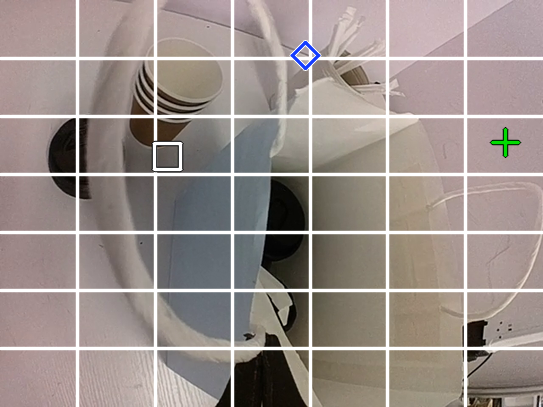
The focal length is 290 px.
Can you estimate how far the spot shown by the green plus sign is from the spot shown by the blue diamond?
approx 58.4 cm
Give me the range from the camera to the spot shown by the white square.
Around 36.5 cm.
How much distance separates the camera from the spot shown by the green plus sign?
Approximately 57.5 cm.
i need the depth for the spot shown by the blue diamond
It's about 64.8 cm away.
